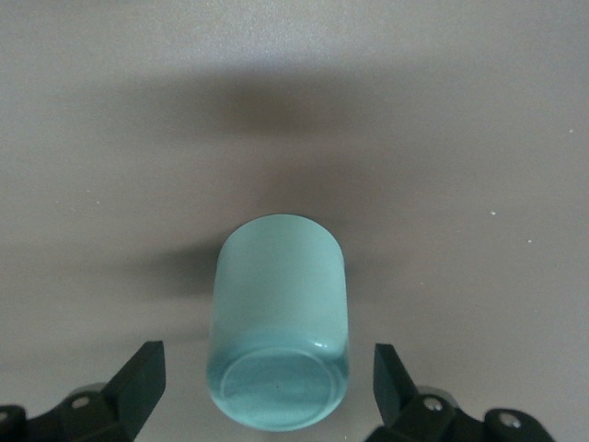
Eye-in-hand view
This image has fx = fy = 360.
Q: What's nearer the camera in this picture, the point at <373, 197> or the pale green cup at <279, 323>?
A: pale green cup at <279, 323>
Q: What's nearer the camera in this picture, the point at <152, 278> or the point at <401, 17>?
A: point at <401, 17>
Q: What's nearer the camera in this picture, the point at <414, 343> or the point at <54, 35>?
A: point at <54, 35>
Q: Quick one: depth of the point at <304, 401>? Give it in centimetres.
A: 13.7
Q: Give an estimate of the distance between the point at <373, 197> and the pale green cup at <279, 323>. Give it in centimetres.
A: 9.4
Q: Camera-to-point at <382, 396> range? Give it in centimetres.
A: 13.3
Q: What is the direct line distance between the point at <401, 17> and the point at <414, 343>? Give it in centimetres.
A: 19.3
